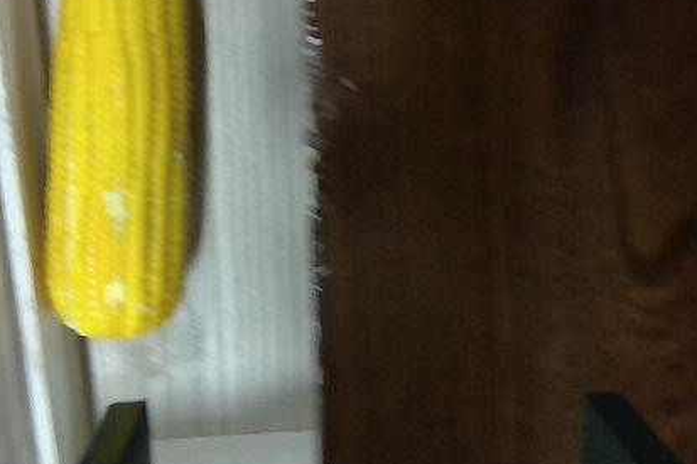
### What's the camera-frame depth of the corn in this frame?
The corn sits 263 millimeters from the camera.

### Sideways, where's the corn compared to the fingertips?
Taken left-right from the claw, the corn is located 74 millimeters to the left.

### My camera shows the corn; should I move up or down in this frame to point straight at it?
For the jaws to point directly at the corn, the camera frame direction is up.

